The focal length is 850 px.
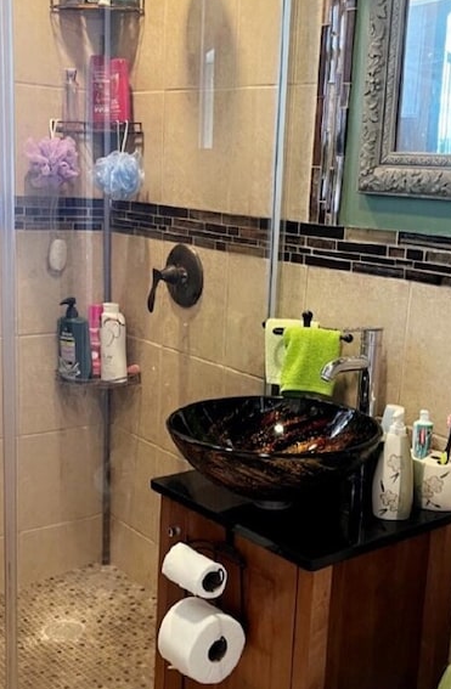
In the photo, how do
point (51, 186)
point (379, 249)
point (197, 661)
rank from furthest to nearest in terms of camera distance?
point (51, 186) > point (379, 249) > point (197, 661)

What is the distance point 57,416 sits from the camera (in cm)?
243

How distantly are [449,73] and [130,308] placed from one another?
42.8 inches

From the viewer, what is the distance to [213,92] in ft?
7.32

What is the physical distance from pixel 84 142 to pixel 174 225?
0.32 metres

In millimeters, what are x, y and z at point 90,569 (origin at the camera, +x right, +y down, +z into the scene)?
(-410, 686, 2604)

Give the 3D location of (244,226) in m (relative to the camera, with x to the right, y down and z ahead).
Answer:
(0.05, -0.31, 2.23)

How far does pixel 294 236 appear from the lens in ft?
7.05

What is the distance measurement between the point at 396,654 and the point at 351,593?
0.26 m

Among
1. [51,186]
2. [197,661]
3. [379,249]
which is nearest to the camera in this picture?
[197,661]

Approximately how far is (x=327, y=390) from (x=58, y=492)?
919mm

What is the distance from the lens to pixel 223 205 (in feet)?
7.40

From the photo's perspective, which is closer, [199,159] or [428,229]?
[428,229]

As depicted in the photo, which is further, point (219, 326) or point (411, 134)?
point (219, 326)

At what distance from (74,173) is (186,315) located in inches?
18.9

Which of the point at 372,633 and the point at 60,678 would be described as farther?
the point at 60,678

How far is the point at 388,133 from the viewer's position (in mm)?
1855

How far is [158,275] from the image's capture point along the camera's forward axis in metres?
2.37

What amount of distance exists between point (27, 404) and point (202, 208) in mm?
714

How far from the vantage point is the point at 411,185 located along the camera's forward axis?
5.91ft

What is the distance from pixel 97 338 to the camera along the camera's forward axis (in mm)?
2443

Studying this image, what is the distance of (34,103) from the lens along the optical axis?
7.20 feet

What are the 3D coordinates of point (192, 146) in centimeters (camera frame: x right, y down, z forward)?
(-9, -52, 228)
